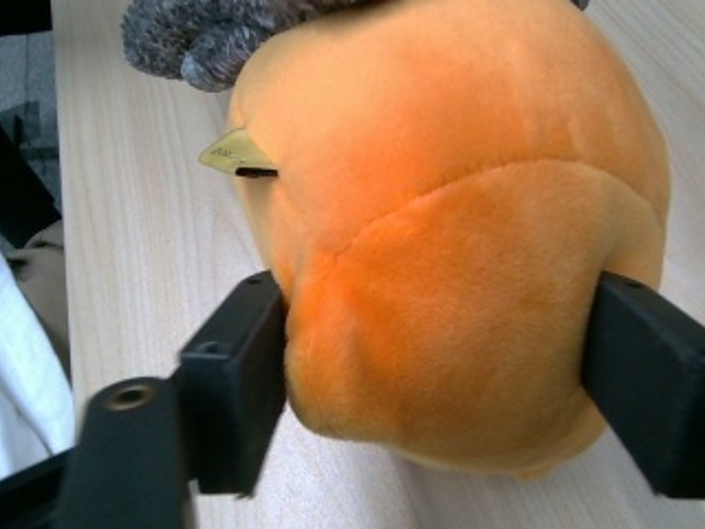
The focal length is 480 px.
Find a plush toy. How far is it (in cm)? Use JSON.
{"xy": [443, 117], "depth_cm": 7.7}
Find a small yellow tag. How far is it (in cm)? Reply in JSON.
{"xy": [232, 155], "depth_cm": 9.1}
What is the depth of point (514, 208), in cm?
7.5
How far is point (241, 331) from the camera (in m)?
0.07
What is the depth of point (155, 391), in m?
0.07
